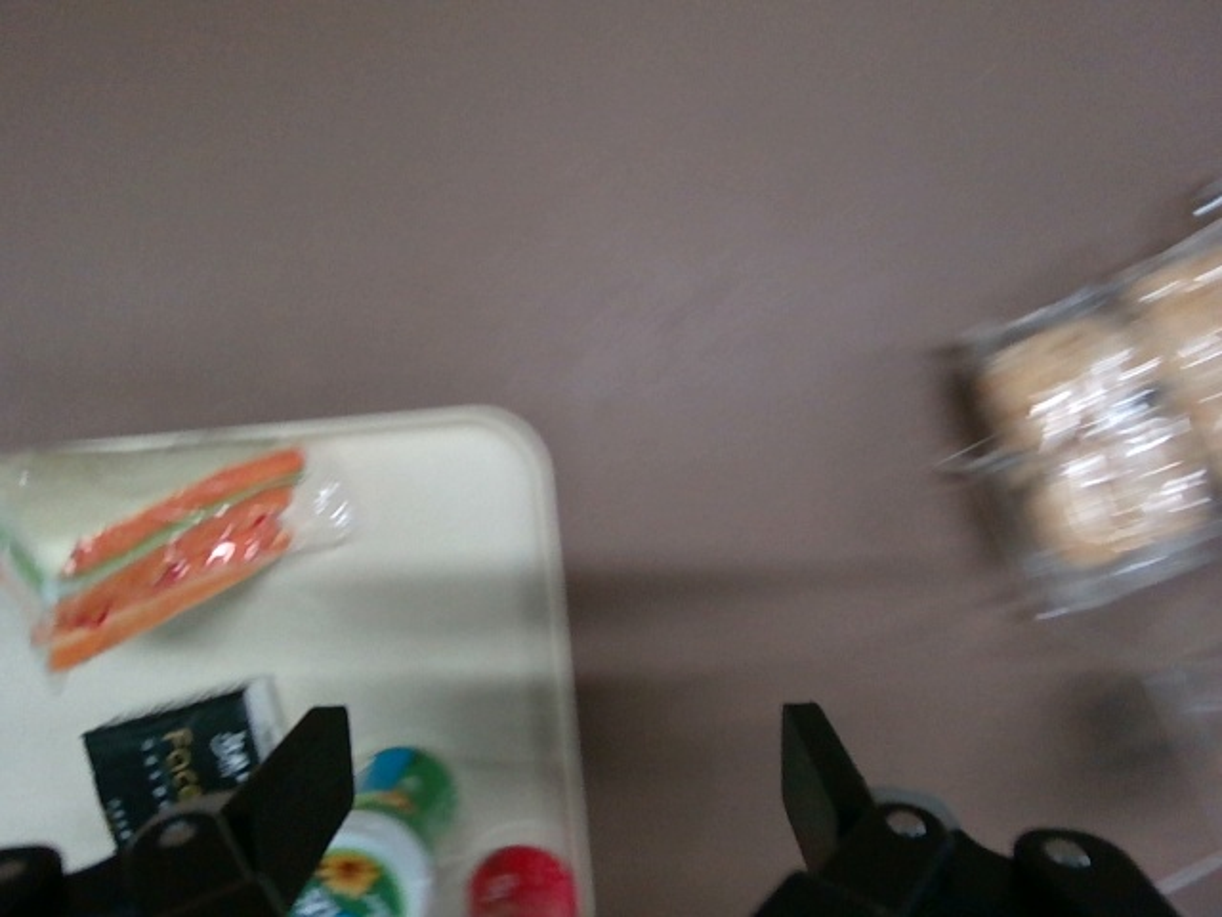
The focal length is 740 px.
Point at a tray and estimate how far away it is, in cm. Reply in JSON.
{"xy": [440, 574], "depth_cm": 34.2}
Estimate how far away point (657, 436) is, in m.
0.34
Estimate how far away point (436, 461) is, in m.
0.34
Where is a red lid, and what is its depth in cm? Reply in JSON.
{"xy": [522, 883], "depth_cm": 32.1}
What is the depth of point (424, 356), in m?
0.34
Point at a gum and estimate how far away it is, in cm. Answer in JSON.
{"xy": [373, 853], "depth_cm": 26.4}
